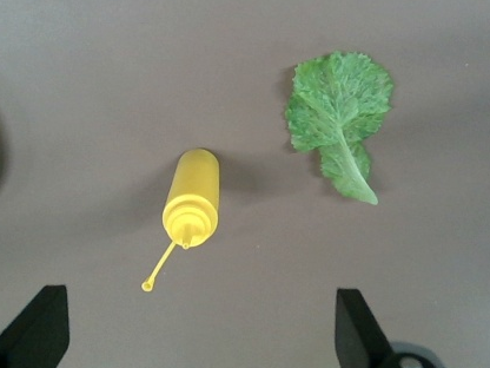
Input: If I poke the left side of the yellow squeeze bottle at 190,214, as seen in the image, does it move closer to the green lettuce leaf?
Output: Yes
Input: A gripper heading camera-right to come level with the green lettuce leaf halts here. Which error is this, stopped short or overshot?
Output: Stopped short
Input: If the image were displayed upside down on a monitor, which of the yellow squeeze bottle at 190,214 or the green lettuce leaf would a viewer see further down the screen?
Output: The green lettuce leaf
Input: If the items were listed from top to bottom as they appear in the image, would the yellow squeeze bottle at 190,214 come after the green lettuce leaf?
Output: Yes
